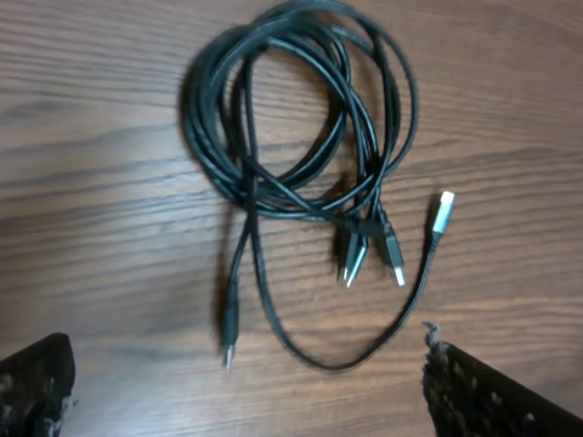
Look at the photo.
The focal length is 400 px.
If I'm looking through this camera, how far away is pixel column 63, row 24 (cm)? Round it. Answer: About 18 centimetres
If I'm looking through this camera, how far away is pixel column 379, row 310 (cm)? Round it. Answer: About 27 centimetres
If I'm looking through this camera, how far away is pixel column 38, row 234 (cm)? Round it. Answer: About 18 centimetres
